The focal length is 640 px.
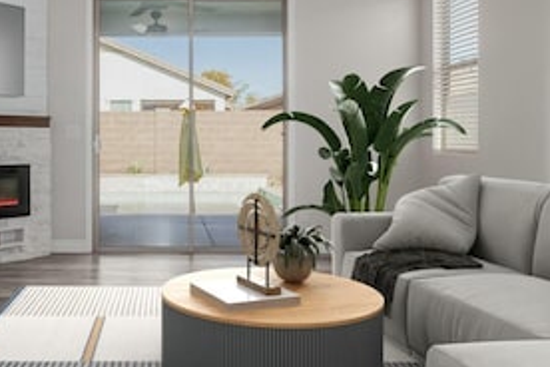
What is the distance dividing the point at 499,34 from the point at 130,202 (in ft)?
10.9

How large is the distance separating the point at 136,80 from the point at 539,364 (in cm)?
452

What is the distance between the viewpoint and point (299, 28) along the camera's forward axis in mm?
5793

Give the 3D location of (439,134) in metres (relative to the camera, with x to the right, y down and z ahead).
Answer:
(1.33, -0.42, 5.67)

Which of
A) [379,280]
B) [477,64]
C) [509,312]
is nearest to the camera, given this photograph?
[509,312]

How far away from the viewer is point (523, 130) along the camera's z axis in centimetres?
444

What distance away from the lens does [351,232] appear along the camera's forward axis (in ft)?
12.8

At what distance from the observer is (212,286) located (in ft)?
9.04

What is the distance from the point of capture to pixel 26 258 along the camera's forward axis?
5273 millimetres

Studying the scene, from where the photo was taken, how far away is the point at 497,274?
125 inches

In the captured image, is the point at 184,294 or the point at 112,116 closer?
the point at 184,294

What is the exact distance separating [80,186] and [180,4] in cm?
188

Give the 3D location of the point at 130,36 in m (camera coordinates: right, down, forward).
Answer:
(-1.33, -1.34, 5.68)

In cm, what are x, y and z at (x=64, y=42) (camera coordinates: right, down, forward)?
(-189, -126, 548)

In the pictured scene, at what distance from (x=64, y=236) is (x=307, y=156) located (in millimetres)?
2304

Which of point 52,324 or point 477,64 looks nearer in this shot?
point 52,324

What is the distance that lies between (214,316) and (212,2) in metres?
3.99

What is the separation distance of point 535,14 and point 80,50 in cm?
356

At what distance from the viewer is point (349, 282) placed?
3.06 meters

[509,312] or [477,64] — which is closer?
[509,312]

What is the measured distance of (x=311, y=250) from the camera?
9.53 ft

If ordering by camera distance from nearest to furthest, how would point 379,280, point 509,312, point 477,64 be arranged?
point 509,312 → point 379,280 → point 477,64

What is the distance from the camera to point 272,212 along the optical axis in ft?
8.93
